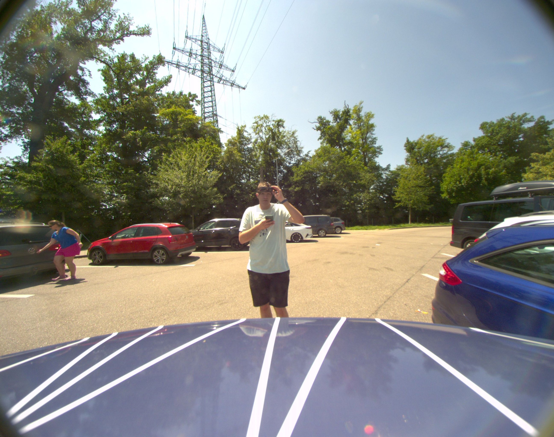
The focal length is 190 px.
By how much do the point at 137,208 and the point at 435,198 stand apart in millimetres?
46351

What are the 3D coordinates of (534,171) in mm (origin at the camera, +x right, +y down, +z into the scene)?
(19500, -3714, 14822)

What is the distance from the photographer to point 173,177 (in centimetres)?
1671

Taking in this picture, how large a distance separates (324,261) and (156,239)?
20.0ft

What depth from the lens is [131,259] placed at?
6970 mm

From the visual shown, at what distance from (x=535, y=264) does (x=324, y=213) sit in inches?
1125

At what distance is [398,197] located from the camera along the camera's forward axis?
2728 centimetres

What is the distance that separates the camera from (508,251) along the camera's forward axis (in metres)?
1.51

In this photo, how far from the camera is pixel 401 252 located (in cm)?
860

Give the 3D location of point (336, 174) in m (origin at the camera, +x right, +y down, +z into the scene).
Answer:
(8.23, -6.49, 27.55)

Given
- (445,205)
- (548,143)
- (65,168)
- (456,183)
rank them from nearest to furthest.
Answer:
1. (65,168)
2. (548,143)
3. (456,183)
4. (445,205)

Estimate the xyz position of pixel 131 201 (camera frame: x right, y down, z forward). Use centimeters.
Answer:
(-1509, -201, 2006)

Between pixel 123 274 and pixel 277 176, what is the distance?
2495 cm

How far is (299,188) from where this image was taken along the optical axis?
30.0 meters

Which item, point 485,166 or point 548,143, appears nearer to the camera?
point 548,143

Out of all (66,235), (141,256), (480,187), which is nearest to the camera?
(66,235)

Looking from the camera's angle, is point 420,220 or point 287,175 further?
point 420,220

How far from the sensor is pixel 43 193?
11.2 m

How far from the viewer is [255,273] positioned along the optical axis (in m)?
1.98

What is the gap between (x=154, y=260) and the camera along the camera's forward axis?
22.5 ft

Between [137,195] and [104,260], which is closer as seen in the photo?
[104,260]

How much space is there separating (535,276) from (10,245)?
31.7 ft

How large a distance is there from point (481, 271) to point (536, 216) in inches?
199
